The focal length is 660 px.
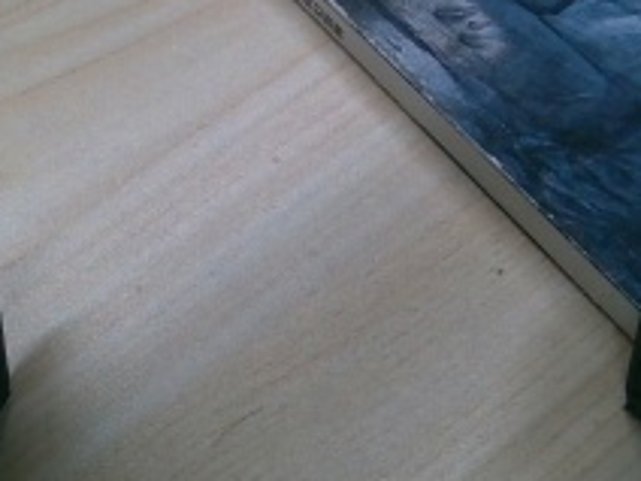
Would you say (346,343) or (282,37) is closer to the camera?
(346,343)

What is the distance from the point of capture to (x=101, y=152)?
0.111m

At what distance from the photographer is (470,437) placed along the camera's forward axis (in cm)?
9.4

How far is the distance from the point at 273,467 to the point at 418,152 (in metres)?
0.057

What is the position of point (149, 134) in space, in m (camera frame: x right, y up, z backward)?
(-0.030, 0.019, -0.113)

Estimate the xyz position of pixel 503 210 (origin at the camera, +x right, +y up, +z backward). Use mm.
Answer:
(30, 5, -110)

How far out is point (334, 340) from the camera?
0.099 m

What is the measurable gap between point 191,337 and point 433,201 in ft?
0.149

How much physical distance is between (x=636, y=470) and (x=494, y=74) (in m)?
0.064

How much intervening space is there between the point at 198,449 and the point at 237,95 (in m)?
0.062

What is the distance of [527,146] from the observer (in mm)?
108

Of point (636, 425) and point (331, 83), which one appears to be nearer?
point (636, 425)

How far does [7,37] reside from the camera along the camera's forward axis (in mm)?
121

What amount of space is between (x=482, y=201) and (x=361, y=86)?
0.100 ft

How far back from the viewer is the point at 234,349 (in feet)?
0.318

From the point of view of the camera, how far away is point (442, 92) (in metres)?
0.112

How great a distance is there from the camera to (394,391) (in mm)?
96

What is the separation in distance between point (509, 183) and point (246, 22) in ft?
0.192

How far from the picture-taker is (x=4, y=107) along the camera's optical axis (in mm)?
114

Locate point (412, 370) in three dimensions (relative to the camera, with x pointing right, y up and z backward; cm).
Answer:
(1.3, -1.9, -9.7)

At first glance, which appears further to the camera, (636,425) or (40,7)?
(40,7)
